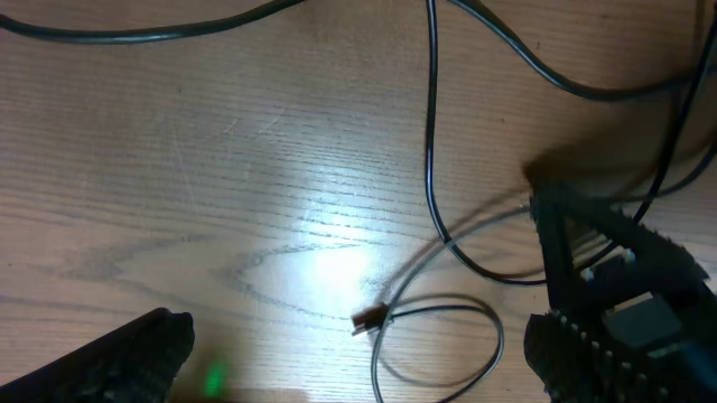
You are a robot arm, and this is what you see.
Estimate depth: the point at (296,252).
Around 263 mm.
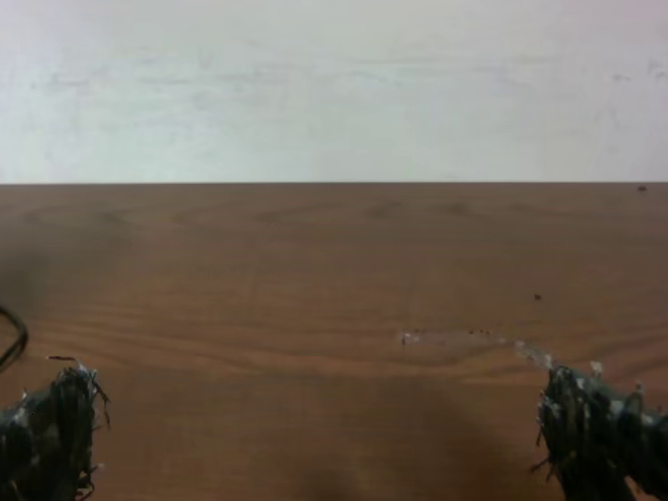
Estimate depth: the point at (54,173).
Around 619 mm.
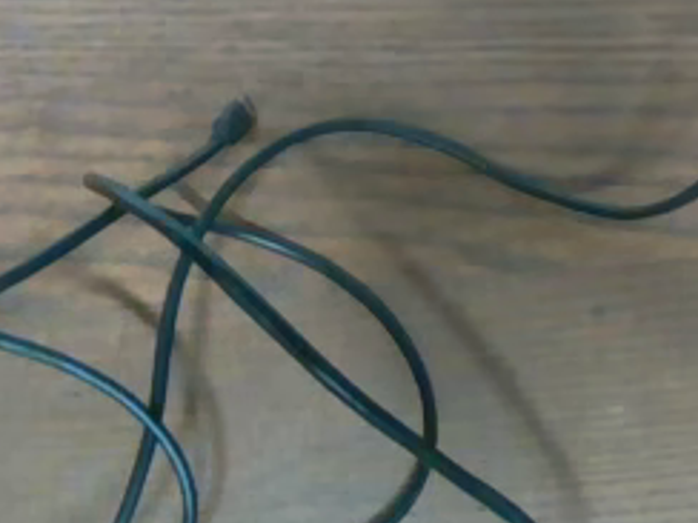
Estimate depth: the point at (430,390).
Around 320 mm.
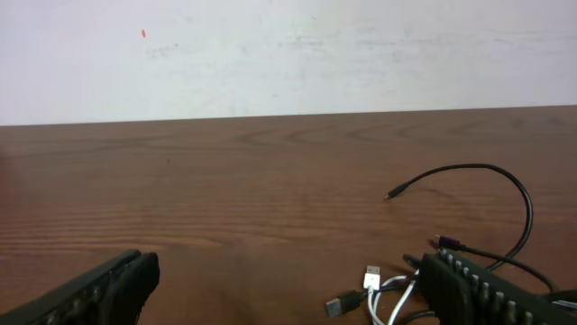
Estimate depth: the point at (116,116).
Around 585 mm.
